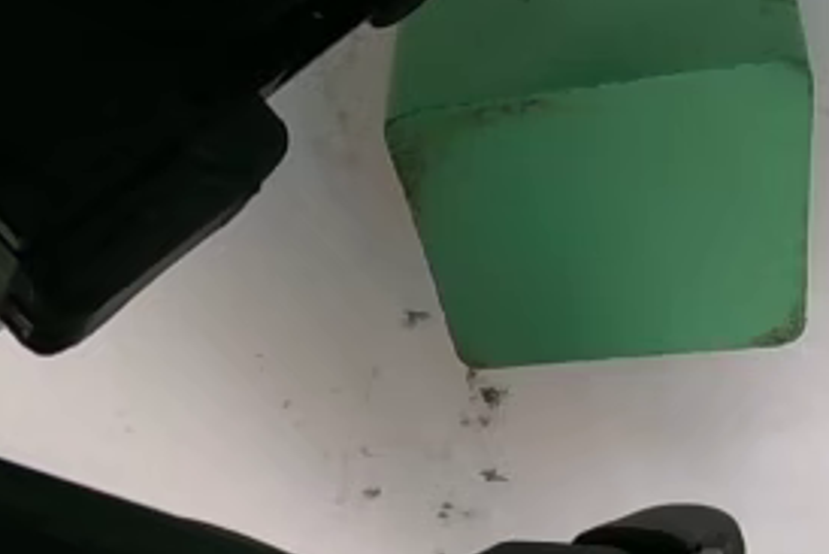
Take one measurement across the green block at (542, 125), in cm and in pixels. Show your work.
Physical span ≈ 4.6 cm
Opposite edges: (391, 151), (811, 81)
Apparent span = sqrt((811 - 391)^2 + (151 - 81)^2) = 426 px
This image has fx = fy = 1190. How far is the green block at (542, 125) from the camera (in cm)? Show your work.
Depth = focal length * physical span / apparent span = 1190 * 4.6 / 426 = 12.8 cm
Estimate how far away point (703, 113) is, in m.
0.13
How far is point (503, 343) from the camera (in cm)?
15.7
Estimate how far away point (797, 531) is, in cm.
27.6
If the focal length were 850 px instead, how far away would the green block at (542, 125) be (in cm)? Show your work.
Depth = focal length * physical span / apparent span = 850 * 4.6 / 426 = 9.2 cm
